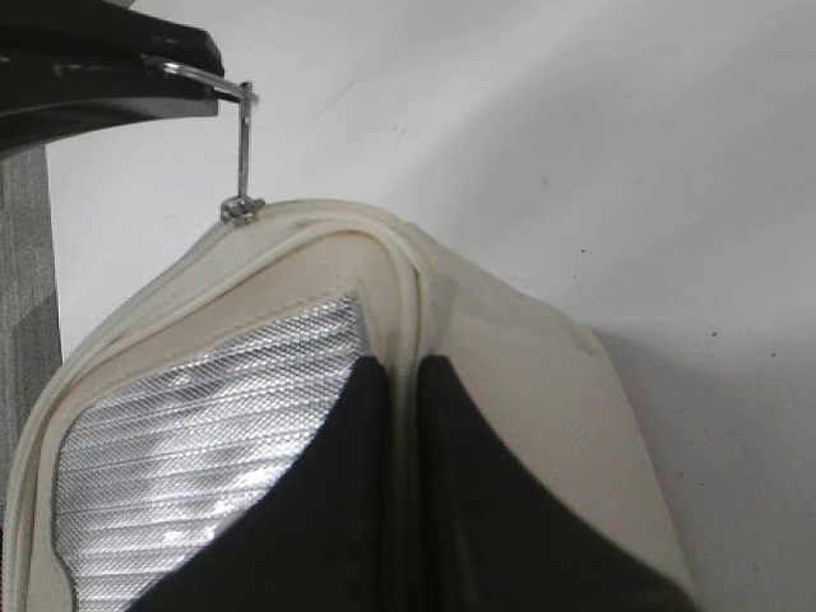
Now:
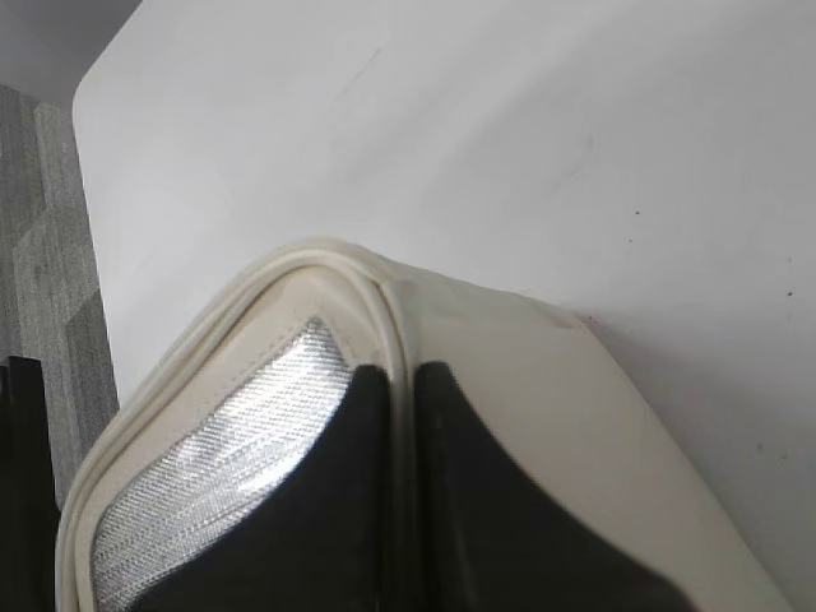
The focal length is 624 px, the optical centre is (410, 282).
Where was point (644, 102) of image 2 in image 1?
[629, 131]
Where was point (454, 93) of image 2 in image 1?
[449, 104]
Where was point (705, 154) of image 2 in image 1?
[682, 186]
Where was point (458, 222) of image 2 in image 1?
[441, 228]
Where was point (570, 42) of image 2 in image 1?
[565, 66]
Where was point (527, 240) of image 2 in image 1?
[506, 252]
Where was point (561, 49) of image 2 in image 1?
[556, 72]
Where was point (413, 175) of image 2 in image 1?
[402, 179]
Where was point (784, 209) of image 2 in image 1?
[751, 245]
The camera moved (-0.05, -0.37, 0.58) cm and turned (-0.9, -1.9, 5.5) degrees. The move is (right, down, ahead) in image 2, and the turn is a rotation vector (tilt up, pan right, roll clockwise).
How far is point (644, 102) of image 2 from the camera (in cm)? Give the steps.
Match in image 1: (629, 131)
Lens distortion: small
Corrected for the turn = (629, 131) rotated by (0.9, 1.9, -5.5) degrees = (637, 97)
Shift in x = 637 - 644 = -7 px, too small to triangulate
Depth by eye ~ 24.7 cm
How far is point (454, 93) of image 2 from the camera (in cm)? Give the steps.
Match in image 1: (449, 104)
Lens distortion: small
Corrected for the turn = (449, 104) rotated by (0.9, 1.9, -5.5) degrees = (452, 89)
Shift in y = 89 - 93 = -4 px, too small to triangulate
Depth by eye ~ 30.5 cm
